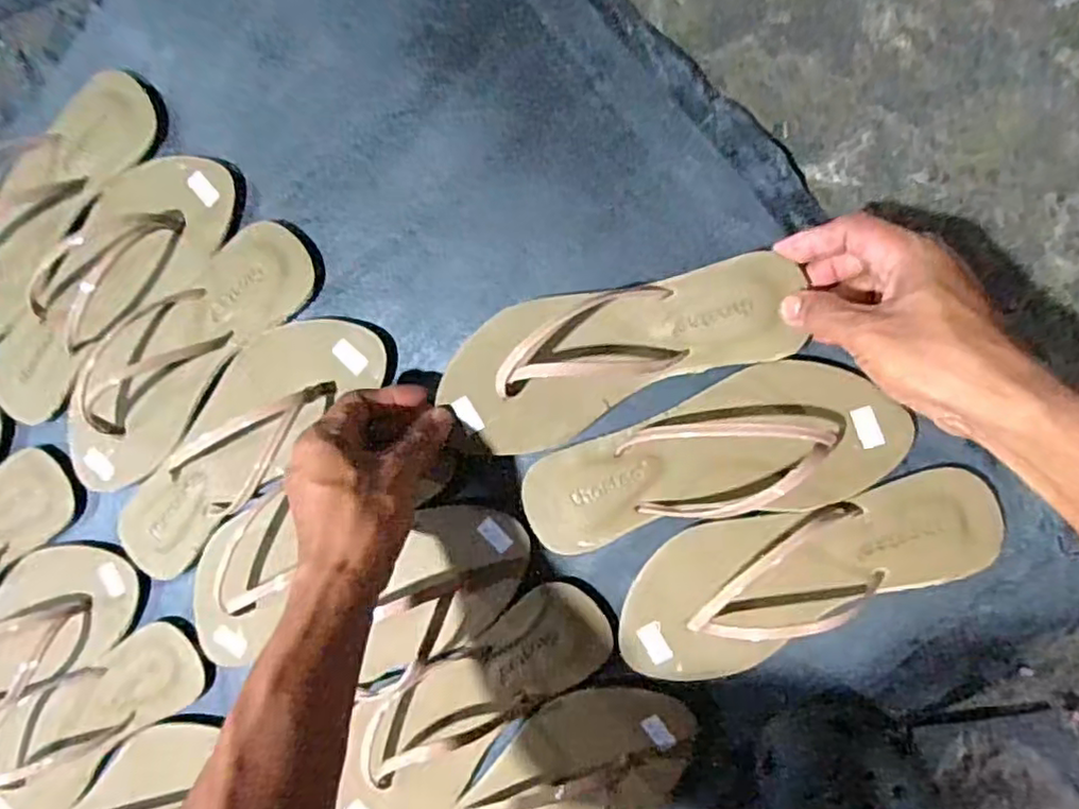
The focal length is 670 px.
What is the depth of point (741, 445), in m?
0.399
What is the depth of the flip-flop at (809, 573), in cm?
41.4
